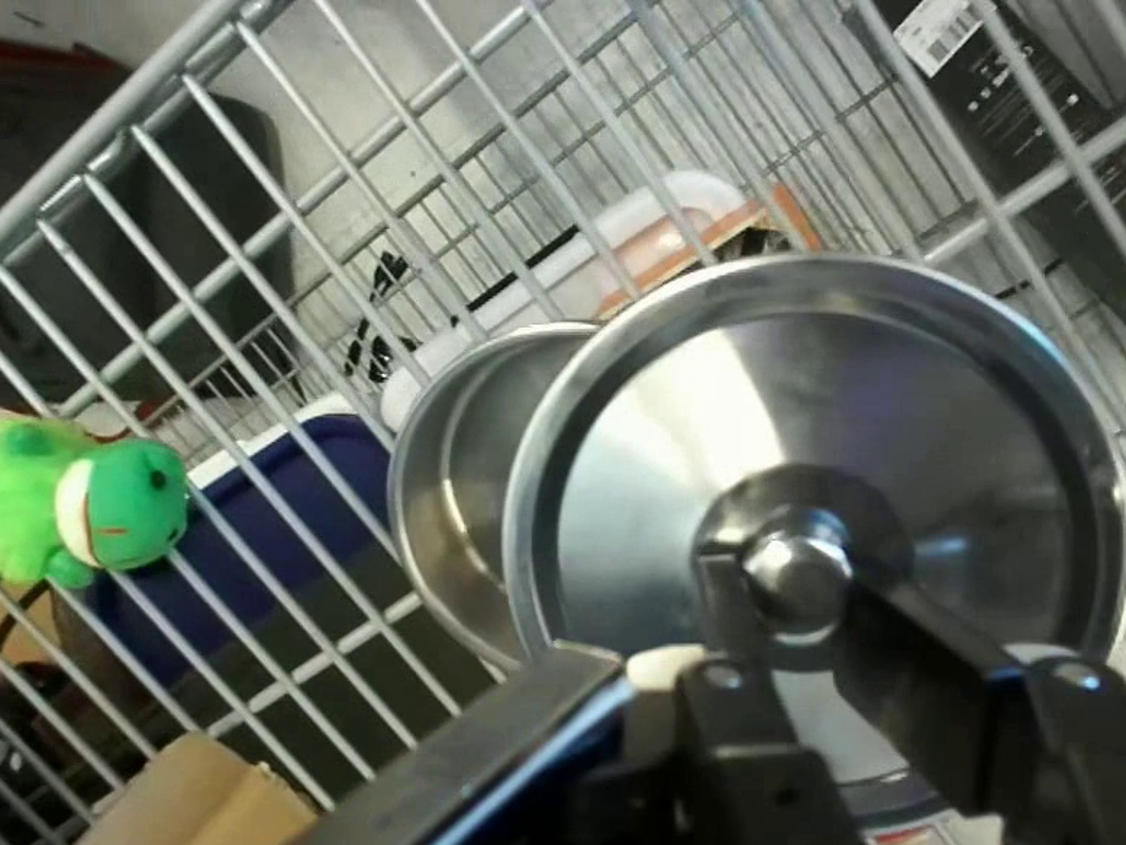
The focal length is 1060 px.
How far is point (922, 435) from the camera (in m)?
0.182
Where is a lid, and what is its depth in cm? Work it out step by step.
Pixel: (815, 389)
Endpoints: (519, 455), (1113, 455)
Size in the image = 1113 - 519 = 594 px
True size ≈ 10.1 cm
Distance from the camera = focal length * true size / size in the image = 1060 * 10.1 / 594 = 18.0 cm
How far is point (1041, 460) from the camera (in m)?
0.183
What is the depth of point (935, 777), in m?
0.134
